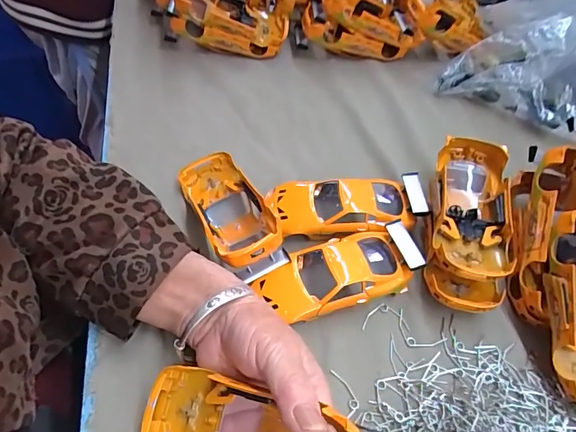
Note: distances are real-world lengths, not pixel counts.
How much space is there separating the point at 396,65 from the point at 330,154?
0.19 meters

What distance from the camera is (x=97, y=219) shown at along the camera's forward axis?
0.926 feet

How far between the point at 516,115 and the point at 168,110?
0.38 meters

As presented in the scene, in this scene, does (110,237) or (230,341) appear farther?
(110,237)

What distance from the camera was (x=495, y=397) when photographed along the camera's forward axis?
287 mm

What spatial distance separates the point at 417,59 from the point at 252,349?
1.485 ft

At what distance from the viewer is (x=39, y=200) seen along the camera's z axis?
0.28 m

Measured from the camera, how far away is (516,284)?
323 mm

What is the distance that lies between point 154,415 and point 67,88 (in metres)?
0.75

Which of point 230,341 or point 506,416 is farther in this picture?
point 506,416

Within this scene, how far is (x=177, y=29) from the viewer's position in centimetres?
47.7

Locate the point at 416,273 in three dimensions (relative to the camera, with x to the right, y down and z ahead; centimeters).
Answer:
(10.0, 4.5, 32.7)

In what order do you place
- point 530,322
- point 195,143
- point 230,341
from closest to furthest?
point 230,341 < point 530,322 < point 195,143

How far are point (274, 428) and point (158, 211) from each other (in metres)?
0.17

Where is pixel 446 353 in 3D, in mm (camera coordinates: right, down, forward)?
(115, 100, 307)

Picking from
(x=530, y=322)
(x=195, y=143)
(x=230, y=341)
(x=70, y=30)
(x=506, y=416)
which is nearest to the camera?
(x=230, y=341)

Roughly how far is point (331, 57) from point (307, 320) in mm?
341

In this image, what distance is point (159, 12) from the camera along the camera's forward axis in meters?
0.52

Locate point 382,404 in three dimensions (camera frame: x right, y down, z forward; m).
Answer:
(0.063, 0.127, 0.282)

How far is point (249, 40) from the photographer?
1.596ft

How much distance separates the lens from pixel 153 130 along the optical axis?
1.390 feet

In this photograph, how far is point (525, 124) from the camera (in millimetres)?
449
